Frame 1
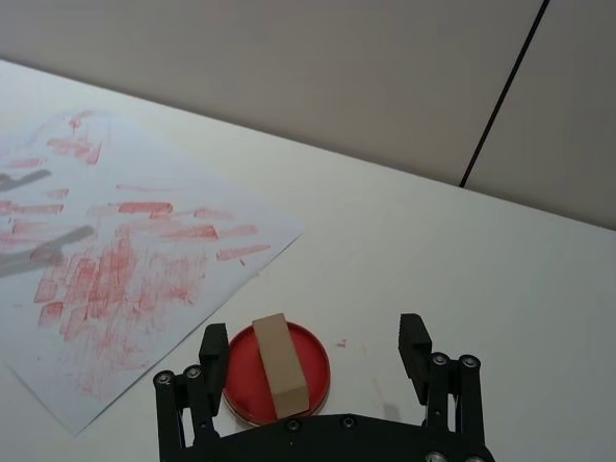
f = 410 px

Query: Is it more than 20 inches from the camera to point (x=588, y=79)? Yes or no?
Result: No
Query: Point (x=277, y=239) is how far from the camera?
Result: The camera is 13.5 inches from point (x=277, y=239).
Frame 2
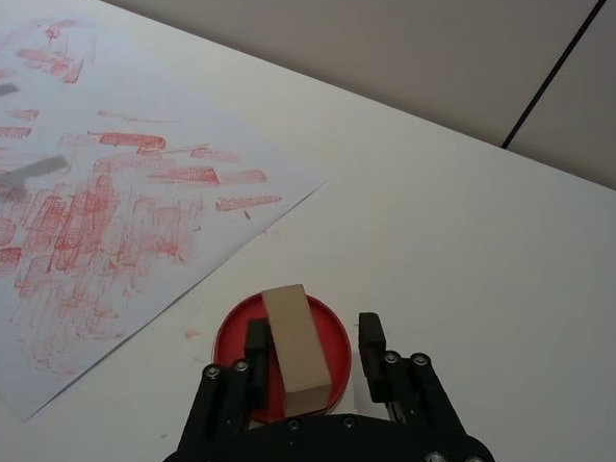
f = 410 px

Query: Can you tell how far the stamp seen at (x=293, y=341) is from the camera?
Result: 6.5 inches, roughly.
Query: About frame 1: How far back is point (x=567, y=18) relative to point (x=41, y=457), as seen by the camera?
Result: I'd say 3.5 inches.
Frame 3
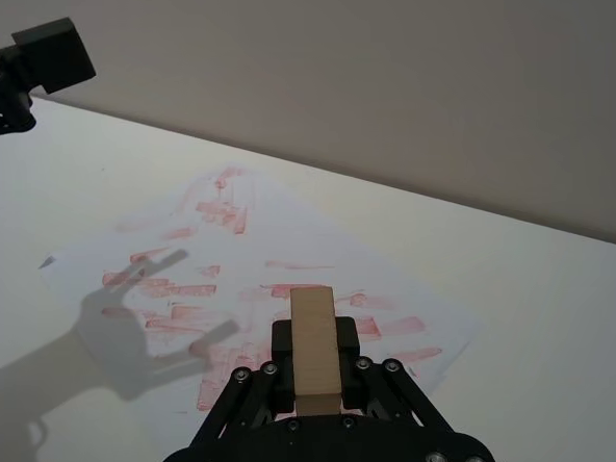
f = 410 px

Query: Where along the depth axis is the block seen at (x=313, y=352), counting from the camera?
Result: It's 5.9 inches away.
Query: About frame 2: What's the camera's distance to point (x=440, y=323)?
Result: Its depth is about 9.4 inches.
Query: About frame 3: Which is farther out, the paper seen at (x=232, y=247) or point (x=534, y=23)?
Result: The paper seen at (x=232, y=247), I'd say.
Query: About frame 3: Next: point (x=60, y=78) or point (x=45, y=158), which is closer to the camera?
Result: Point (x=60, y=78) is closer.
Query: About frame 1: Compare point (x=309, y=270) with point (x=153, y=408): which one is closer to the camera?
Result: Should be point (x=153, y=408).
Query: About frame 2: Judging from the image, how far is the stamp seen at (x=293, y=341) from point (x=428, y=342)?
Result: My estimate is 3.9 inches.
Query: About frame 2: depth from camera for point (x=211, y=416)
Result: Maybe 5.0 inches.
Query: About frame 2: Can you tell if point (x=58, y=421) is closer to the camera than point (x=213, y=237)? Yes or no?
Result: Yes
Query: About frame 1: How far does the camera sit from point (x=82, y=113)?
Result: It's roughly 16.8 inches from the lens.
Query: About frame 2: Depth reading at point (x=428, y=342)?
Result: Its depth is about 9.0 inches.
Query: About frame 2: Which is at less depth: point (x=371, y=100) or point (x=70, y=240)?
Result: Point (x=70, y=240), by the look of it.
